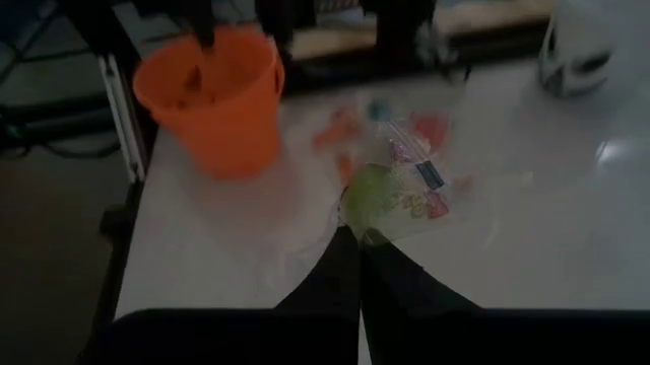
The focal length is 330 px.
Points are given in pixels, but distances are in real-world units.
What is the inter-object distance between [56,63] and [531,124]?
2.849m

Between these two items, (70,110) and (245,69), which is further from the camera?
(70,110)

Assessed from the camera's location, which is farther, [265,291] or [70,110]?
[70,110]

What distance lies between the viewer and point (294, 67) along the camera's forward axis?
455 mm

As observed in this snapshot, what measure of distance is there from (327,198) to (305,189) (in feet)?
0.094

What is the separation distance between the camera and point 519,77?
46.8 cm

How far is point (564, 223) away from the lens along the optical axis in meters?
0.327

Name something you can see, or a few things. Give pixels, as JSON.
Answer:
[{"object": "green wrapped candy", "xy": [375, 193]}]

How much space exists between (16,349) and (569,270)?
1496mm

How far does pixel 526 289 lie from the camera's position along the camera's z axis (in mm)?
291

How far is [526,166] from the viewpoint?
373 mm

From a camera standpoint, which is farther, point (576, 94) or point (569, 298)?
point (576, 94)

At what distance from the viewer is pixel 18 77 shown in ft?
6.969

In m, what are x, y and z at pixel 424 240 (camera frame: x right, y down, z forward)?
(0.095, 0.056, 0.327)

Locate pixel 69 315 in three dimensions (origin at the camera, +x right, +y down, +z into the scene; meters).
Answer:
(-0.869, 0.443, 1.099)

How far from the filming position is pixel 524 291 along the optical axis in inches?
11.42

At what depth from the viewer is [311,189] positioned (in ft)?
1.232

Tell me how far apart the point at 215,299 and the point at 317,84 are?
315 millimetres
